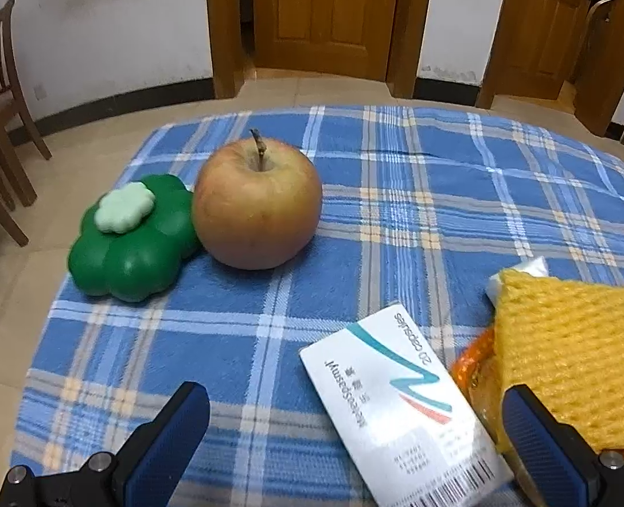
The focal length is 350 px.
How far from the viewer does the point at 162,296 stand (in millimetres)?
183

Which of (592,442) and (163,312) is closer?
(592,442)

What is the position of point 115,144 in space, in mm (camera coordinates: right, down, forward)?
(-942, -526, 1436)

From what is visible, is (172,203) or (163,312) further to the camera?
(172,203)

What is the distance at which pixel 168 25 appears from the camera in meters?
1.316

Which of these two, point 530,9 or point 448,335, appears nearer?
point 448,335

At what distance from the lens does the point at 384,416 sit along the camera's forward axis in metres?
0.118

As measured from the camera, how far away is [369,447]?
11.2 centimetres

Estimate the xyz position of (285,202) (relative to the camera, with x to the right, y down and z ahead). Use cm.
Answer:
(-1.2, -2.3, 16.0)

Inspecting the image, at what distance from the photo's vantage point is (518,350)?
11.3 centimetres

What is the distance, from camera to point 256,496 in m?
0.116

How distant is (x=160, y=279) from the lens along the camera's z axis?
177mm

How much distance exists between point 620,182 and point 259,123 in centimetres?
37.7

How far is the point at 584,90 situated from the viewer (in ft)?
5.436

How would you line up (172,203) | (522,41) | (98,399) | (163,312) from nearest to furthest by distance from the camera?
1. (98,399)
2. (163,312)
3. (172,203)
4. (522,41)

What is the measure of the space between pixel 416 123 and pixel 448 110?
0.045 m

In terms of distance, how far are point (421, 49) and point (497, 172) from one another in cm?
153.3

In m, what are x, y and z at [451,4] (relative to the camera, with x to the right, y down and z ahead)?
(0.582, -1.164, 1.225)

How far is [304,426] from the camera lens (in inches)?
5.37

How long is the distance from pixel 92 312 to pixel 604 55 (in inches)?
102.46

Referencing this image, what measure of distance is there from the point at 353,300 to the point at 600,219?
0.231m

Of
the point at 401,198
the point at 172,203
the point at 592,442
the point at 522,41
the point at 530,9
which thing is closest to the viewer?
the point at 592,442

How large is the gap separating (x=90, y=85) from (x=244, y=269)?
79.12 inches
